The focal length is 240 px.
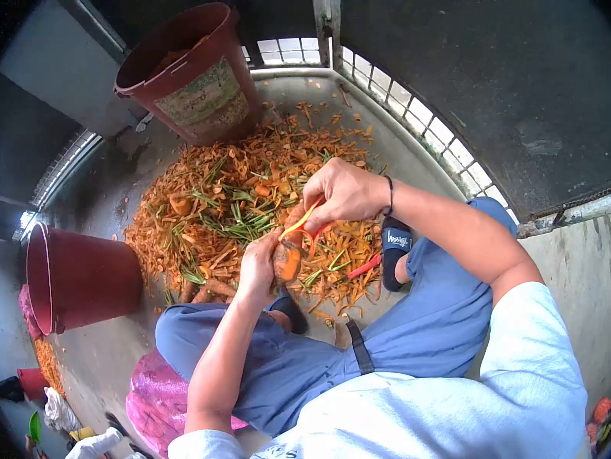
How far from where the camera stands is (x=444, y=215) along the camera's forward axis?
0.872ft

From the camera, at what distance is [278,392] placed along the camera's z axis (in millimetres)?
352

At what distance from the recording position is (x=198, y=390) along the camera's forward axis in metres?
0.277

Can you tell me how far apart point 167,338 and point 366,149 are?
34.55 inches

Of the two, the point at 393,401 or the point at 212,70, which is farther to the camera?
the point at 212,70

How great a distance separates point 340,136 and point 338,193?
684mm

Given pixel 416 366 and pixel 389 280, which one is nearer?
pixel 416 366

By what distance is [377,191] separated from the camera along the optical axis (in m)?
0.282

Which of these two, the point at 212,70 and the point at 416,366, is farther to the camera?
the point at 212,70

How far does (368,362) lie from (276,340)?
0.196 meters

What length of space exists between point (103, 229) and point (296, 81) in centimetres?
129.2

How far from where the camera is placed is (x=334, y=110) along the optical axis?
90.3 centimetres

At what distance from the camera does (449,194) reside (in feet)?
2.451

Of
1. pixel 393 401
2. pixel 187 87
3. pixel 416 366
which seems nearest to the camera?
pixel 393 401

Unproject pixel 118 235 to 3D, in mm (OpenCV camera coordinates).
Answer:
(-981, 26, 938)

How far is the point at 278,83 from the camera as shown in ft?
3.131

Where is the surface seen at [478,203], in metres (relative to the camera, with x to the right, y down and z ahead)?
(0.293, -0.046, 0.319)

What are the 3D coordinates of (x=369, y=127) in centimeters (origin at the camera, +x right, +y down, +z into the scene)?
(25.8, -41.4, 86.9)

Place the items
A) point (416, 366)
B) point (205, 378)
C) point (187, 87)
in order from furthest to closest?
point (187, 87) > point (416, 366) > point (205, 378)

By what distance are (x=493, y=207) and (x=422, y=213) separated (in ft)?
0.590

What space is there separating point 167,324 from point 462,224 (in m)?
0.508

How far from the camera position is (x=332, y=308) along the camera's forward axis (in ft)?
2.570

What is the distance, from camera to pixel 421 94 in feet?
1.967
